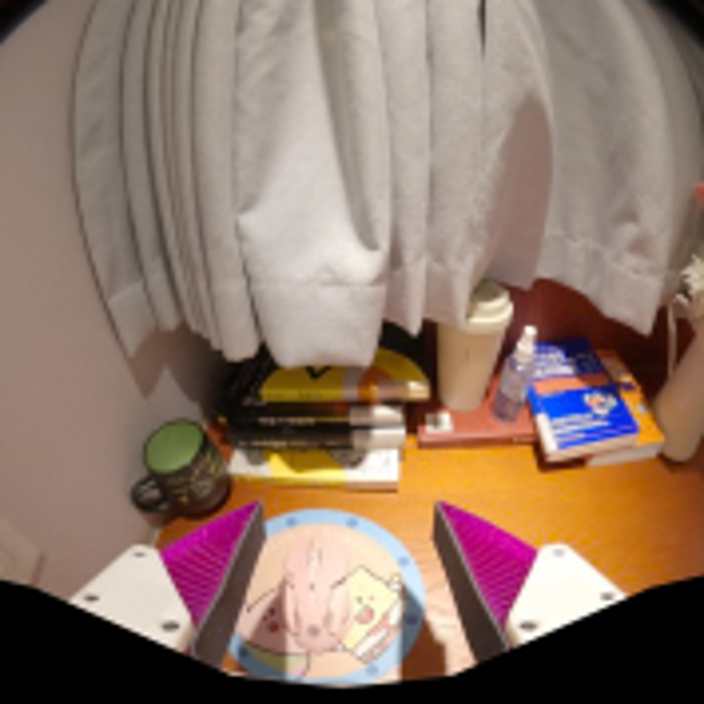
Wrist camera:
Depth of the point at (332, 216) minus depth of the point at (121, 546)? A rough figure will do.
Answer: Around -4 centimetres.
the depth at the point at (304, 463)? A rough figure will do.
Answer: Around 40 centimetres.
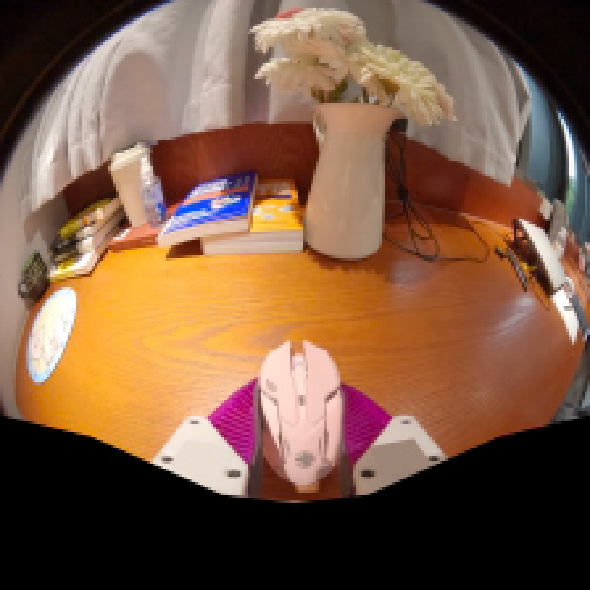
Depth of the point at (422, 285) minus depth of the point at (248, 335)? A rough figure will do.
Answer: Around 6 centimetres.
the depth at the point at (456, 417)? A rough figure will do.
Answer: Around 16 centimetres.
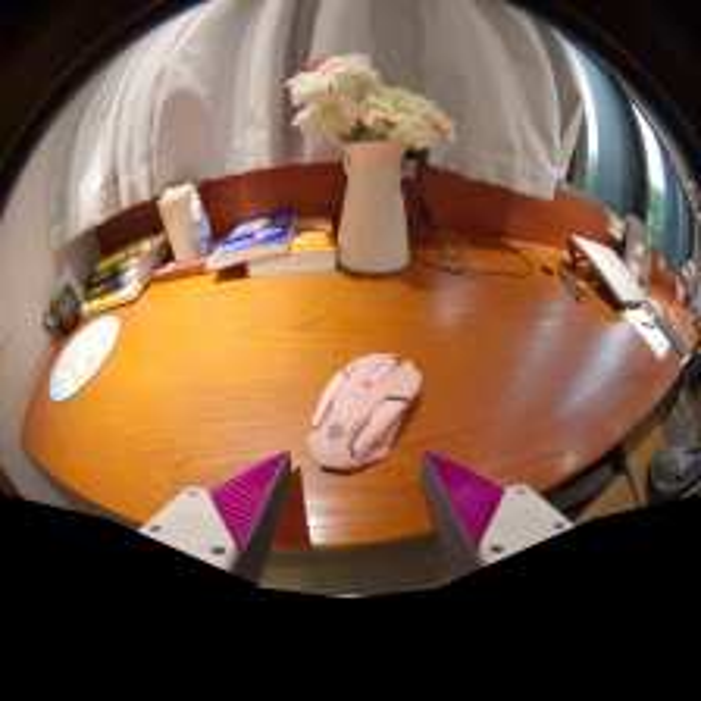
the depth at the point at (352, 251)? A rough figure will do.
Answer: Around 42 centimetres.
